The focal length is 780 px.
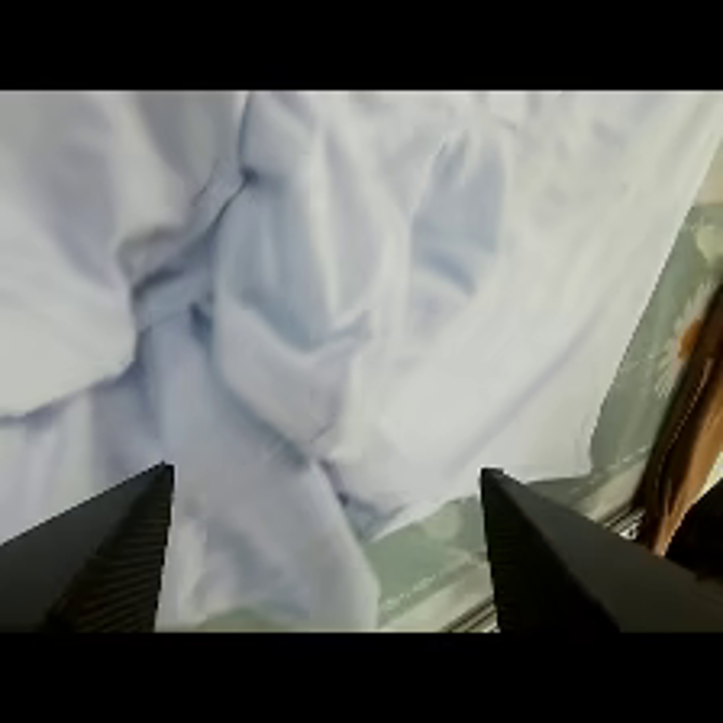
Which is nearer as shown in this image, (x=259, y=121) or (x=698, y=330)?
(x=259, y=121)

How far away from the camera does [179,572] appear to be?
32.9cm

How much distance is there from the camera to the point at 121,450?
0.28m

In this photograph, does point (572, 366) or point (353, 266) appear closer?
point (353, 266)

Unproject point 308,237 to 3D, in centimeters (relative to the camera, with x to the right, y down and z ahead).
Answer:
(-1.1, -5.4, 30.6)

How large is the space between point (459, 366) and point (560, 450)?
18.9 cm

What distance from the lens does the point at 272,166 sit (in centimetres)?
27.9

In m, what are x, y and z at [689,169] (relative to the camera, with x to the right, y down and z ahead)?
(0.247, -0.144, 0.545)

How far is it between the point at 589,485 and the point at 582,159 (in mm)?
330

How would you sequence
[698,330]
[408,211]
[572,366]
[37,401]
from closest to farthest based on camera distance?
[37,401] → [408,211] → [572,366] → [698,330]

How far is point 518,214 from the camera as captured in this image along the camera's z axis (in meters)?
0.41

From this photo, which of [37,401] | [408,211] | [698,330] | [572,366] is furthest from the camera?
[698,330]

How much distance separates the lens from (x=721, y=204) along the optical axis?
631 mm

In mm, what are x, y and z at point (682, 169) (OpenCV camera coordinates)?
(239, -142, 536)

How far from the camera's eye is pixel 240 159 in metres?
0.27

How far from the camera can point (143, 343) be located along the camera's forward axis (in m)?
0.27

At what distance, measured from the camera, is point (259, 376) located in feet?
1.04

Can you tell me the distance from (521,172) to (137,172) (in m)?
0.22

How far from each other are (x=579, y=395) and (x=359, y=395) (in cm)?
25.0

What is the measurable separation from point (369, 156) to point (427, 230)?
59mm

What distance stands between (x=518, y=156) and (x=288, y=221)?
152mm

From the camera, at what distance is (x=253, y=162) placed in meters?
0.27

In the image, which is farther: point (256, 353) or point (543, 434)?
point (543, 434)
